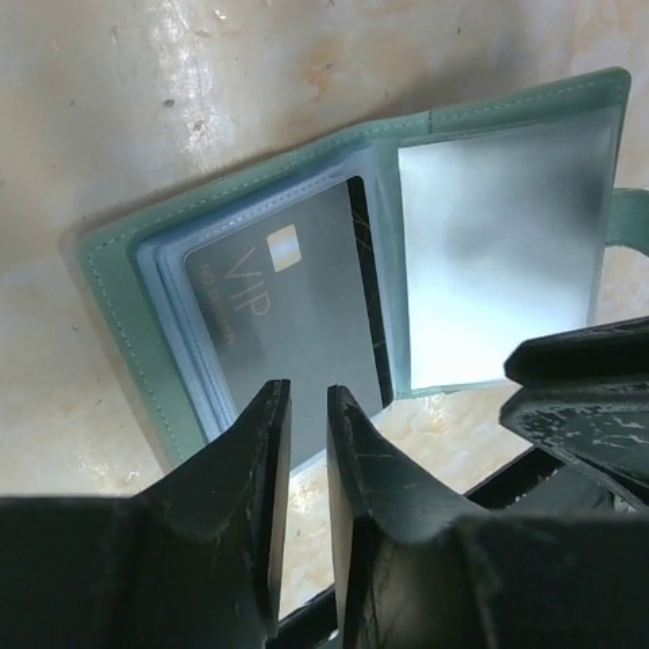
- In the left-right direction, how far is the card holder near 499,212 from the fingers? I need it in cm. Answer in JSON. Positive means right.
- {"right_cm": 6}
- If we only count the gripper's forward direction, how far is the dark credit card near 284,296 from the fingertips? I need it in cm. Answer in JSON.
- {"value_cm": 3}
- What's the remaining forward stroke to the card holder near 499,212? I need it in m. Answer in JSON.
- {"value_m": 0.05}
